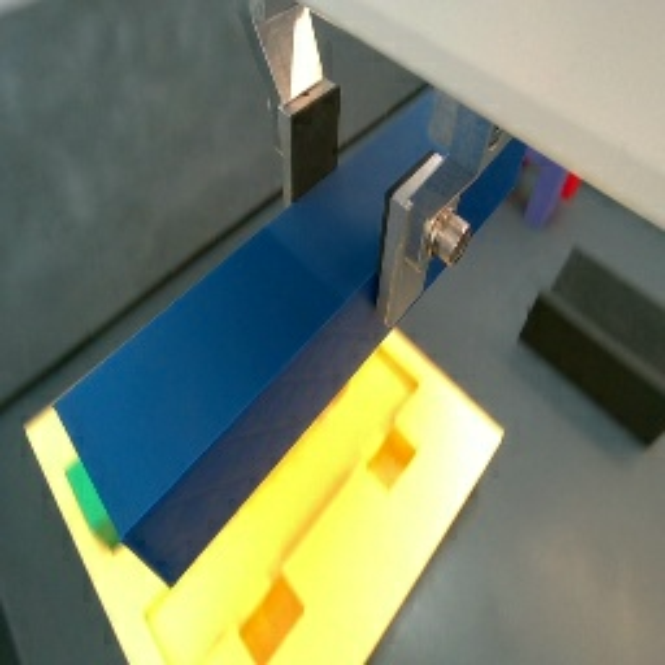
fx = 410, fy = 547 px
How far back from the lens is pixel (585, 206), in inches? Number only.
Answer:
18.6
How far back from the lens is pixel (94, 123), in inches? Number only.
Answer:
14.4
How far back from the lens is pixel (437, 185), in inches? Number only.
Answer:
4.8
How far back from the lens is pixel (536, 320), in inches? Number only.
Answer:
14.0
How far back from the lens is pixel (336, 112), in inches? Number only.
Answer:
6.0
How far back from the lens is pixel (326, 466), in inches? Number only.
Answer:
10.7
